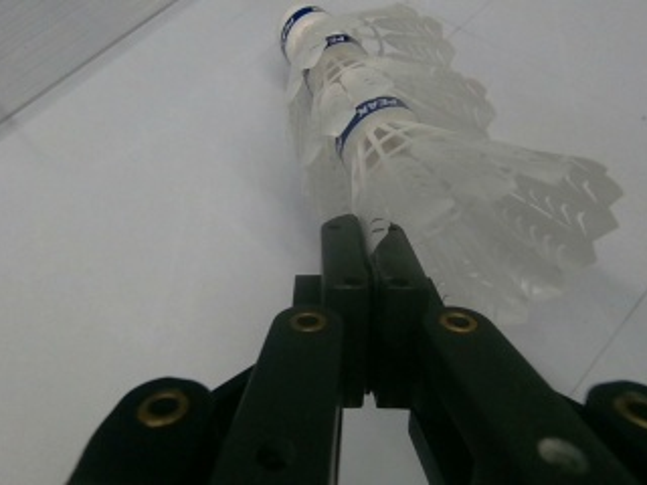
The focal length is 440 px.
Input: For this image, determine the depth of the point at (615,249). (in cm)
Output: 14.9 cm.
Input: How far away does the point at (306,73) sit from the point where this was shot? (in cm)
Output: 15.2 cm.
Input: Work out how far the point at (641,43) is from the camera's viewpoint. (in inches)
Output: 7.3 in.
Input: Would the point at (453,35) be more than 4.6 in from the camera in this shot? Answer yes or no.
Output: Yes.
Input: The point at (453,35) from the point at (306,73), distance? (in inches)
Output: 3.5 in.
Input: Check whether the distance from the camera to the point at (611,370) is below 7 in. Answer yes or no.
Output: Yes.
